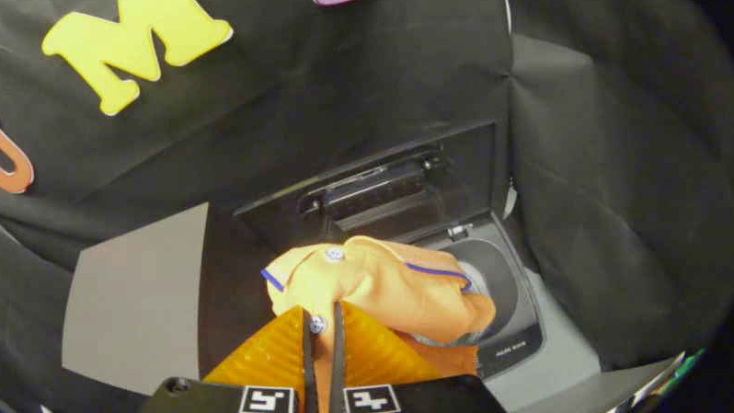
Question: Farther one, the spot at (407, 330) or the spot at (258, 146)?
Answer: The spot at (258, 146)

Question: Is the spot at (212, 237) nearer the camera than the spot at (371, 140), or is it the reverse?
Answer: The spot at (212, 237)

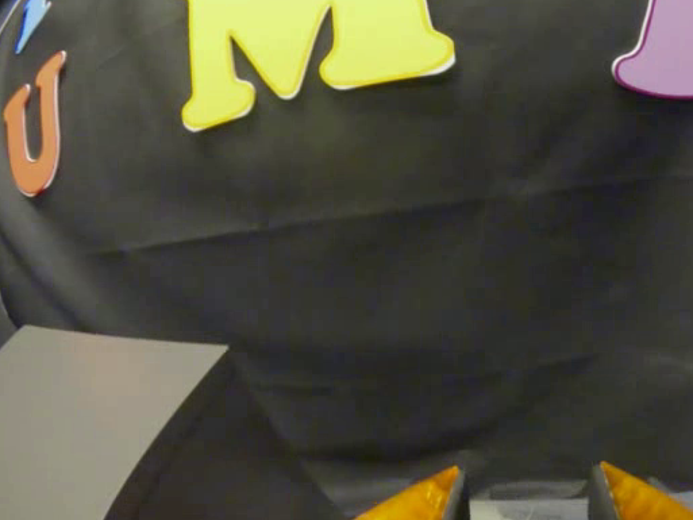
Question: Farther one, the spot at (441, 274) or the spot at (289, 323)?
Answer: The spot at (289, 323)

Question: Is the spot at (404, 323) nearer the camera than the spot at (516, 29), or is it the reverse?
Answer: The spot at (516, 29)

